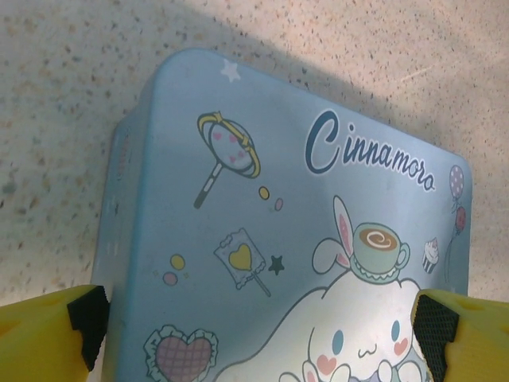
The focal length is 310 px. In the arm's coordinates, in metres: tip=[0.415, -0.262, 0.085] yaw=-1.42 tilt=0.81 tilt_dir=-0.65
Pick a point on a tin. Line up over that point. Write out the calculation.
Tin: pixel (262, 223)
Where the gripper would land: (258, 304)
Error right in the picture ~ -0.001 m
Error up in the picture ~ 0.024 m
Picture right, in the arm's axes = (cos(yaw), sin(yaw)) = (cos(-1.42), sin(-1.42)) = (0.150, -0.989)
Picture up, in the arm's axes = (-sin(yaw), cos(yaw)) = (0.989, 0.150)
Move = error right * picture right + error up * picture up = -0.001 * (0.150, -0.989) + 0.024 * (0.989, 0.150) = (0.024, 0.005) m
New position = tip + move = (0.415, -0.262) + (0.024, 0.005) = (0.439, -0.257) m
Length of the move = sqrt(0.024**2 + 0.005**2) = 0.025 m
Lined up already (within 0.02 m)? 0.025 >= 0.02, so no
